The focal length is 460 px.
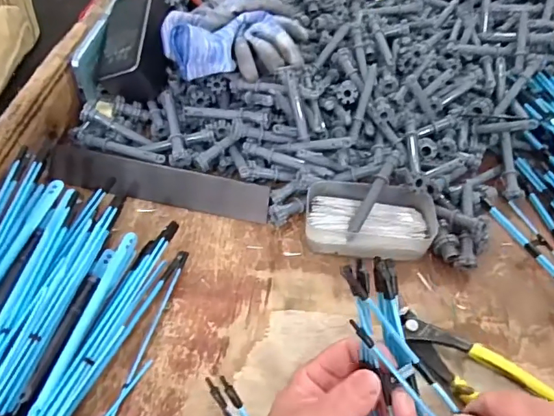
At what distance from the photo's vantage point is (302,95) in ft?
1.584

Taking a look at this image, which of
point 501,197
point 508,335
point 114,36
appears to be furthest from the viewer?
point 114,36

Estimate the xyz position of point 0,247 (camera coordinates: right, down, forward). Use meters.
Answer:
(-0.211, 0.030, 0.356)

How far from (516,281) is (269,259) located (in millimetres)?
230

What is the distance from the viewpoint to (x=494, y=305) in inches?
16.09

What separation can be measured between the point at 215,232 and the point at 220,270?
0.045 meters

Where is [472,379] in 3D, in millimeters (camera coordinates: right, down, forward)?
(154, 135, 363)

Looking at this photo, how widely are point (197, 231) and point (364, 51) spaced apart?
0.303 m

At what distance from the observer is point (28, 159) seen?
39.5 cm

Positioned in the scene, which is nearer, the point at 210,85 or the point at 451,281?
the point at 451,281

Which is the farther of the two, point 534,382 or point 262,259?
point 262,259

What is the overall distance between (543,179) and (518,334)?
180 millimetres

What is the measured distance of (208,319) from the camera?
0.384 meters

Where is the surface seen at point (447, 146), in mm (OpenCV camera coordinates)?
(187, -67, 506)

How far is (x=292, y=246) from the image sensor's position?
43.9cm

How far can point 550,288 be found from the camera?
0.424 meters

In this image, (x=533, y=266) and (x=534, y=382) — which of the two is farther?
(x=533, y=266)

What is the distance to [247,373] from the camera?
1.169ft

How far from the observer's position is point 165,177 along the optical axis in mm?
453

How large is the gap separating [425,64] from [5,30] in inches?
74.03

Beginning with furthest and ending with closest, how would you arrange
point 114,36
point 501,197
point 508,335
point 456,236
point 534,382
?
point 114,36
point 501,197
point 456,236
point 508,335
point 534,382

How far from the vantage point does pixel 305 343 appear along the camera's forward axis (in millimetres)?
379

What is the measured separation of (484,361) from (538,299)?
10.2cm
